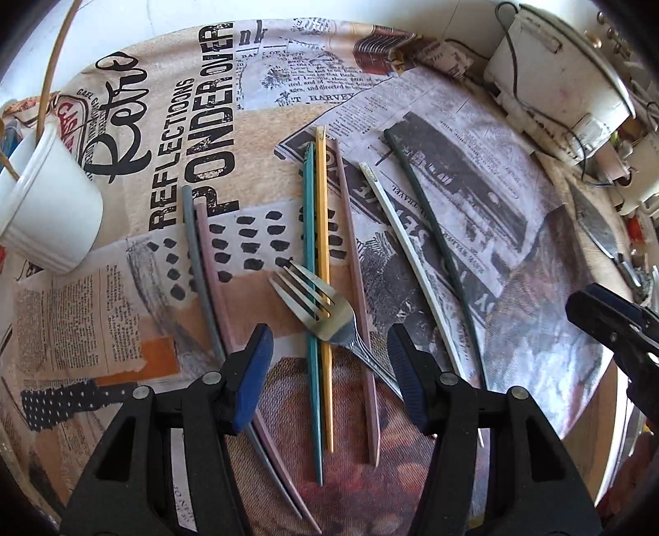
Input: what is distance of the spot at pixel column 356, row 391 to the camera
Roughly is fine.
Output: Roughly 13 centimeters.
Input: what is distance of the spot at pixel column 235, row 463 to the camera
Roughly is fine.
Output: Roughly 11 centimeters.
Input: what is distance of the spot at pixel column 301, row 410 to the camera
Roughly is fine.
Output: Roughly 12 centimeters.
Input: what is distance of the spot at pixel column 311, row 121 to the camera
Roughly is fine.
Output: Roughly 20 centimeters.
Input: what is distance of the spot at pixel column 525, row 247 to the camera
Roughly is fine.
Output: Roughly 19 centimeters.
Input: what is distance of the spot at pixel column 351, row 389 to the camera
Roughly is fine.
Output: Roughly 13 centimeters.
